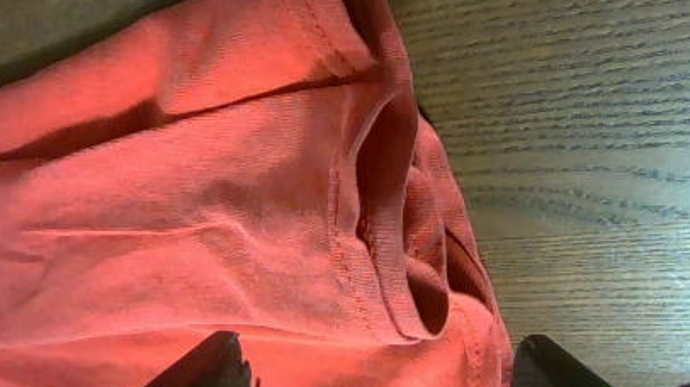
fingertips to the cloth located at column 191, row 187, forward component along the approach axis only? Around 7.3 cm.
right of the claw: the cloth located at column 191, row 187? No.
